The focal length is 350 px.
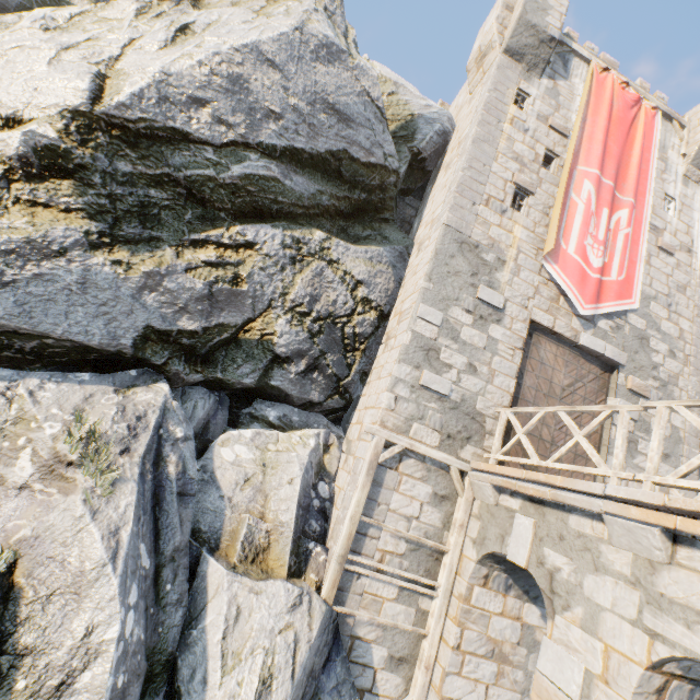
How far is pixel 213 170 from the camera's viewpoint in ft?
23.9

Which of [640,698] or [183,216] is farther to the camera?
[183,216]

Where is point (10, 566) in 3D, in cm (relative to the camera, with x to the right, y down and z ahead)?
(-400, 254, 412)

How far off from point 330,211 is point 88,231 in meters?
5.79

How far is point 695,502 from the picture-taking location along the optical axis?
373 centimetres

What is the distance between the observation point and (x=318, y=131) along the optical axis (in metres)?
8.88

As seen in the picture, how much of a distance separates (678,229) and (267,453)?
14290mm

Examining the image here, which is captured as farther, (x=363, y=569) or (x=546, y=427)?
(x=546, y=427)

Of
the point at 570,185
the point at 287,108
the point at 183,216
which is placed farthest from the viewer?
the point at 570,185

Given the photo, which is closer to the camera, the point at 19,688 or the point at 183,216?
the point at 19,688

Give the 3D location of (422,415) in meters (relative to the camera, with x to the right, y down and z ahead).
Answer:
(1.59, 1.42, 7.63)

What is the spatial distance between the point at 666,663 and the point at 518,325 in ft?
21.3

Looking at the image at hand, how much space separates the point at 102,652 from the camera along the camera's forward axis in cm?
384

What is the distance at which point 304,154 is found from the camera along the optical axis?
8.73 metres

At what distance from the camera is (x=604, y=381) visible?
373 inches

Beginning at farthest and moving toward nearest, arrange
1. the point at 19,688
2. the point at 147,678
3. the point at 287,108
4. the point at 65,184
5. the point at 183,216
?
the point at 287,108, the point at 183,216, the point at 65,184, the point at 147,678, the point at 19,688

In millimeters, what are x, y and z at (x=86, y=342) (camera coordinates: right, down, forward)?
(-4536, -123, 6035)

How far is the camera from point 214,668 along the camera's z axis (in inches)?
184

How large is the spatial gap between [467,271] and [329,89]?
6.03m

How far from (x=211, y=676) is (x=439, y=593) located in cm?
421

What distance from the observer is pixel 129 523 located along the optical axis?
468 centimetres

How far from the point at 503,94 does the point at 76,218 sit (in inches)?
449

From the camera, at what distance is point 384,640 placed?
6551 mm
